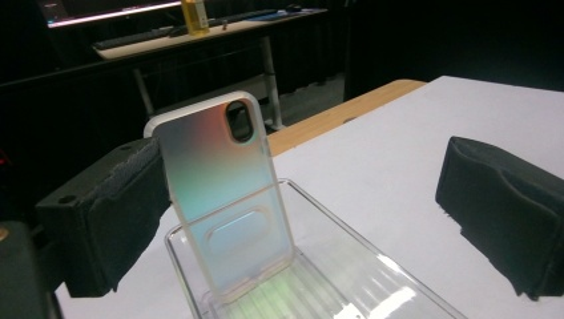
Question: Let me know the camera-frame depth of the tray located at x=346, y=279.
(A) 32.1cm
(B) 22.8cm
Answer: (B)

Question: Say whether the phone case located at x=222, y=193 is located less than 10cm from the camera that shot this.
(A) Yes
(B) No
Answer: (B)

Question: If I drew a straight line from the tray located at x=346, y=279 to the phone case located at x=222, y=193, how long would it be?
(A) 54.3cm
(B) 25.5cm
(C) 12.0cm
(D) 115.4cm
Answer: (C)

